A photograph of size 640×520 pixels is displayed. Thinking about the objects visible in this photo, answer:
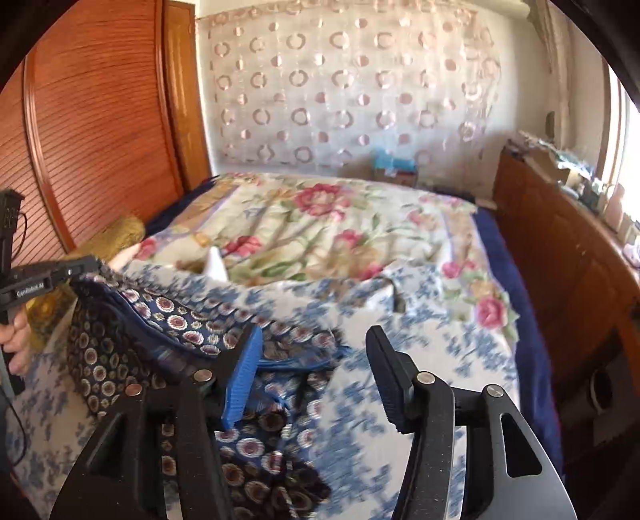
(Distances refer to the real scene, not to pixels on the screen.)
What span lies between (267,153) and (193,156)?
2.138ft

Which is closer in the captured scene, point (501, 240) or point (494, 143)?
point (501, 240)

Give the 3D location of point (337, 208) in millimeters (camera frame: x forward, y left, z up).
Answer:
(965, -89, 227)

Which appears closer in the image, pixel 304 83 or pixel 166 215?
pixel 166 215

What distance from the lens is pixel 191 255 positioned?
71.3 centimetres

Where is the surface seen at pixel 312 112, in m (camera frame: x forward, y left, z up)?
(1.581, 0.022, 1.139)

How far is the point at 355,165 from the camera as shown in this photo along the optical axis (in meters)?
1.785

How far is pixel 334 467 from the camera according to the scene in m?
0.136

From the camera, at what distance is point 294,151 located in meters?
1.821

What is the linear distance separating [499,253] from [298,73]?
1.711 m

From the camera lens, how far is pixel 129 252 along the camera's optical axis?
32.7 cm

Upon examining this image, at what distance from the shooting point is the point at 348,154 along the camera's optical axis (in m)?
1.743

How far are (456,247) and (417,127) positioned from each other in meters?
1.190

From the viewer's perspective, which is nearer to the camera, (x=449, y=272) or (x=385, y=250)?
(x=449, y=272)

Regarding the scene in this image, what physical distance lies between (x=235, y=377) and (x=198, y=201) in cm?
108.7

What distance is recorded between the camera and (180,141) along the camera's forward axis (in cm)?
101.0

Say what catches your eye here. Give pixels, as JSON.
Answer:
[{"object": "lifted garment", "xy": [168, 320]}, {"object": "slatted wardrobe", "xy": [92, 132]}]

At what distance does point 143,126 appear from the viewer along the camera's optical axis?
30.05 inches
